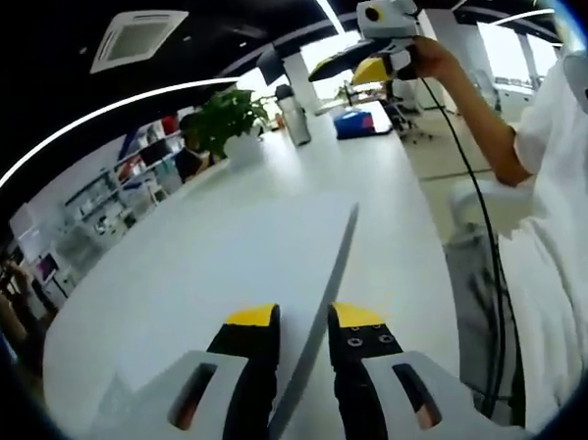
Which is closer to where the photo was taken from, the flask seen at (294,114) or the sheet seen at (316,317)? Tell me briefly. Answer: The sheet is the nearer one.
Guess how far the desk seen at (290,172) is from the lens. Tell me briefly. Answer: Around 46.8 cm.
Now find how far the desk seen at (290,172) is from the sheet seen at (316,317). Tell me briefly. Answer: About 37.5 cm.
Is the distance from the camera to point (408,300) smaller than the distance from the camera to point (403,271)? Write 1 for yes and 0 for no. Answer: 1
